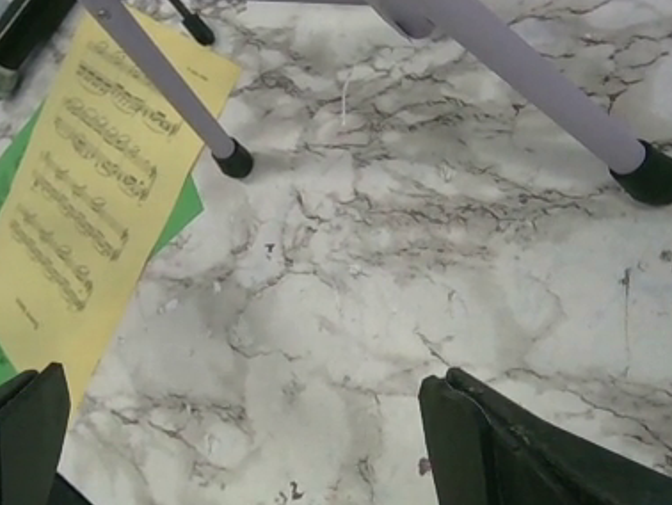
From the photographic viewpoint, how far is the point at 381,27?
38.8 cm

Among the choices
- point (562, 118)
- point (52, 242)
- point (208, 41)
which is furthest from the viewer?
point (52, 242)

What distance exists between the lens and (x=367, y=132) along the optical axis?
381mm

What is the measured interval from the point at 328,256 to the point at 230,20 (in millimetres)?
186

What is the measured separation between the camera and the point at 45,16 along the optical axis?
0.577 metres

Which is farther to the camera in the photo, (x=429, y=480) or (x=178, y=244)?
(x=178, y=244)

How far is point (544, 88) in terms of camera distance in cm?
24.0

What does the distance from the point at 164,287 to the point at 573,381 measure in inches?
10.51

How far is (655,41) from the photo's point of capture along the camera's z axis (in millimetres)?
303

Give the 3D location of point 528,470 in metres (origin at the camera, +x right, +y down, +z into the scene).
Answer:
(0.025, 0.028, 0.090)

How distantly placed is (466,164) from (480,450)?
0.247m

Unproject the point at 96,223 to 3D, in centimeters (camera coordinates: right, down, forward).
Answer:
(-18.0, -2.2, 51.2)

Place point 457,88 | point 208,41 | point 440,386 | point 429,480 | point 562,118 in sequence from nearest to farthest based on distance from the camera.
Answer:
point 440,386 < point 562,118 < point 429,480 < point 457,88 < point 208,41

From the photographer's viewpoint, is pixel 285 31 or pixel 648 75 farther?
pixel 285 31

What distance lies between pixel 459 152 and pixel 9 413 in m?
0.270

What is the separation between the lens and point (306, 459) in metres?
0.365

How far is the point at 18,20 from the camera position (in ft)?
1.868

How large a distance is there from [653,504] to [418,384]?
0.860 feet

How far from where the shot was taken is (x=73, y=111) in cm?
55.6

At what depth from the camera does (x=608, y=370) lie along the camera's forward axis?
28.8 centimetres

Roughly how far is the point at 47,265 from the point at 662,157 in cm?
44.8

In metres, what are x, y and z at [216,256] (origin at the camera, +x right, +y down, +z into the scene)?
(-0.075, 0.003, 0.431)

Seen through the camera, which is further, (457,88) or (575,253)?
(457,88)
